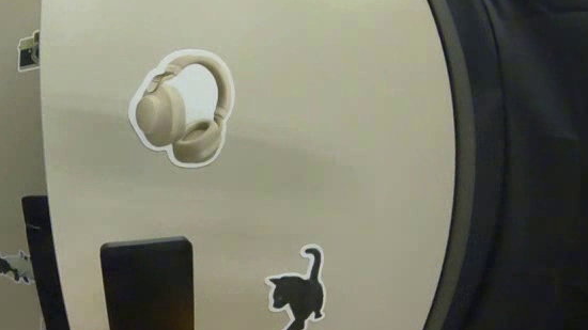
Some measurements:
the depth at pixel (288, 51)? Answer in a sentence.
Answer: In this image, the depth of pixel (288, 51) is roughly 145 millimeters.
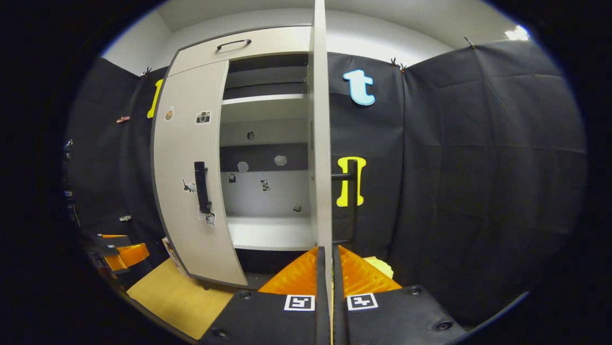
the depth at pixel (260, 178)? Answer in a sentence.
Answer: In this image, the depth of pixel (260, 178) is roughly 672 millimeters.
